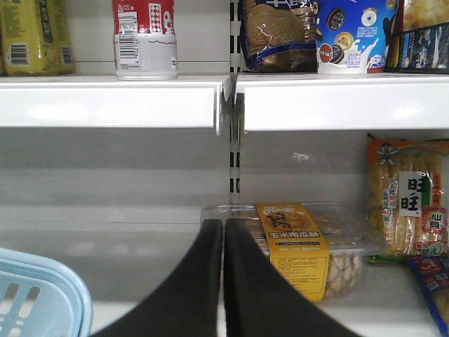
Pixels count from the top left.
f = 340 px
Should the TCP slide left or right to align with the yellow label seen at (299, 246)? right
